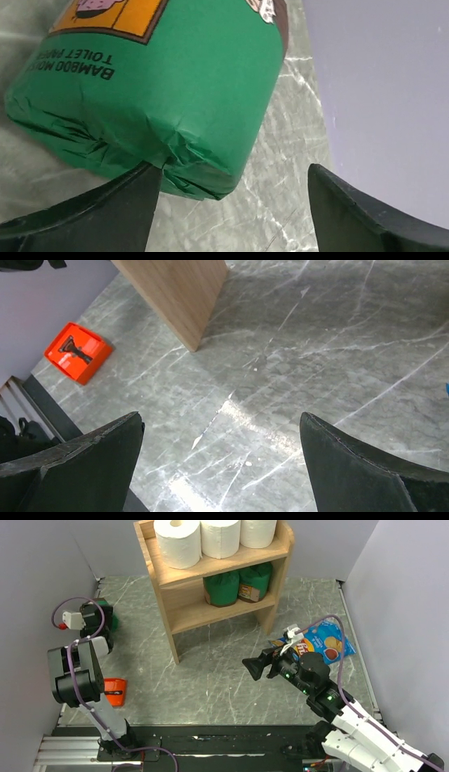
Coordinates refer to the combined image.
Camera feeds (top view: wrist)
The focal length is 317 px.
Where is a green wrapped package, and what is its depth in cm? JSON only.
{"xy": [158, 81], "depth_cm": 11.5}
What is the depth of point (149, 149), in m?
0.126
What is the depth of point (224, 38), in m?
0.135
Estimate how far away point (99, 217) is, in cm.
8.9
